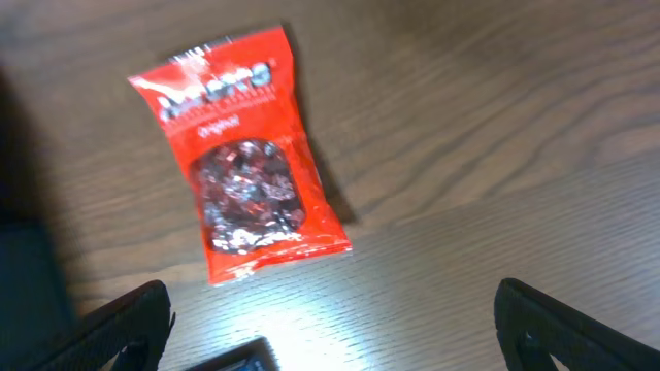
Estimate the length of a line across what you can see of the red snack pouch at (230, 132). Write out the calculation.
Physical span ≈ 16.3 cm
Endpoints: (204, 46), (271, 264)
Apparent span = √((271 − 204)² + (264 − 46)²) = 228 px
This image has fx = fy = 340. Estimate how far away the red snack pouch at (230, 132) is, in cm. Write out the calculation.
Depth = focal length × physical span / apparent span = 340 × 16.3 / 228 = 24.3 cm
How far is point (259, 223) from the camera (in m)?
0.232
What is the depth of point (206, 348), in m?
0.272
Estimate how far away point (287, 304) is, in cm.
26.3
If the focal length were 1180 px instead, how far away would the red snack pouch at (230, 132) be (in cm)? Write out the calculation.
Depth = focal length × physical span / apparent span = 1180 × 16.3 / 228 = 84.4 cm
